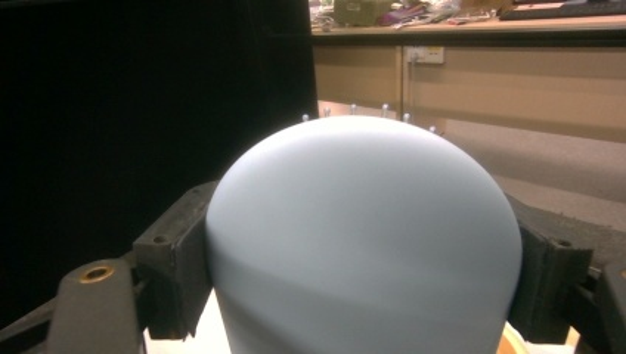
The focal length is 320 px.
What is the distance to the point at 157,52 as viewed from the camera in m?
1.04

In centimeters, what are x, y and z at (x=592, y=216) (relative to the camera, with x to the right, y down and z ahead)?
(121.2, 16.4, 137.1)

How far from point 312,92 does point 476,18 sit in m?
0.81

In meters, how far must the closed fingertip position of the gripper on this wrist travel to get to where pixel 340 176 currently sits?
0.04

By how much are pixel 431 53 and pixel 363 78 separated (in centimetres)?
40.4

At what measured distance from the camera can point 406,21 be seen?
1.57 metres

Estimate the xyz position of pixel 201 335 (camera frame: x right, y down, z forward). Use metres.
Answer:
(-0.122, 0.174, 0.352)

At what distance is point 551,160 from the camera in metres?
1.77

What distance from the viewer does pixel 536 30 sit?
811 millimetres

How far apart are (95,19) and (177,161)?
49.6 cm

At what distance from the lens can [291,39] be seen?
1268 millimetres

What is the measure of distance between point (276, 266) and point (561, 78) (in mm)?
1574

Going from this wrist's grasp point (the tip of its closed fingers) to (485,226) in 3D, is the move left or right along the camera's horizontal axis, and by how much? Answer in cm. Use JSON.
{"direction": "right", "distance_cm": 2.8}

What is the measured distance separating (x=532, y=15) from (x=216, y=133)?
4.534 ft

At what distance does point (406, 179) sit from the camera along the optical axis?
0.225 feet

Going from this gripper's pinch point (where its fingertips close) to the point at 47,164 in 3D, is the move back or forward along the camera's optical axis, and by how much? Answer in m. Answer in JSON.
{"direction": "forward", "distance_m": 0.696}

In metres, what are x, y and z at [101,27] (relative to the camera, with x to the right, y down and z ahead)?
(-0.589, -0.422, 0.888)

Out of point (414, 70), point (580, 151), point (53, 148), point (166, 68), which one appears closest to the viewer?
point (53, 148)

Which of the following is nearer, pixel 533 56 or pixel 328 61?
pixel 533 56

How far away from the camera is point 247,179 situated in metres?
0.07

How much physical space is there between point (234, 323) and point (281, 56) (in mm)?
1371

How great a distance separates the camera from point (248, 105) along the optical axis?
4.680ft

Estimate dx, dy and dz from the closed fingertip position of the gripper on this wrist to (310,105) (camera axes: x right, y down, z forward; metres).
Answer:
(-0.014, -0.319, 1.262)

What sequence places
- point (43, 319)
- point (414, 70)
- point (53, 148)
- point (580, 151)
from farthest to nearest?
point (580, 151) > point (414, 70) > point (53, 148) > point (43, 319)

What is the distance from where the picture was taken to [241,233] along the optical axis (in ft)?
0.24

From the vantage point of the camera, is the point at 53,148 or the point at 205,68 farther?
the point at 205,68

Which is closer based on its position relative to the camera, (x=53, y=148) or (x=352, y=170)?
(x=352, y=170)
